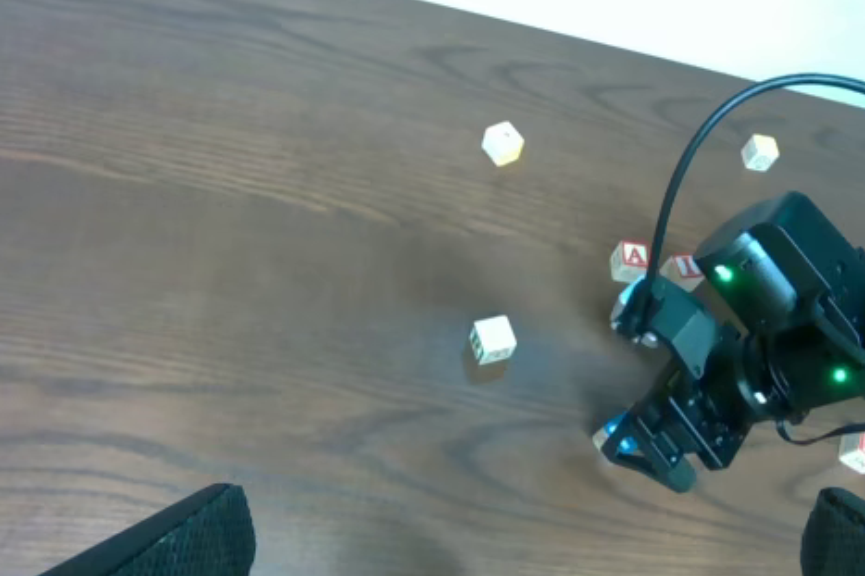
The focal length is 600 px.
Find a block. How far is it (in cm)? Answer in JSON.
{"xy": [504, 139], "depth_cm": 62.6}
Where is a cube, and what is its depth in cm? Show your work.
Location: (491, 338)
Opposite edges: (485, 318), (499, 360)
Size in the image = √((499 - 485)² + (360 - 318)²) = 44 px
Real size ≈ 3.8 cm
Depth = focal length · real size / size in the image = 600 · 3.8 / 44 = 51.8 cm
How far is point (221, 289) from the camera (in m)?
0.508
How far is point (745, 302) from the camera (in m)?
0.332
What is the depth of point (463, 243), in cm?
59.0
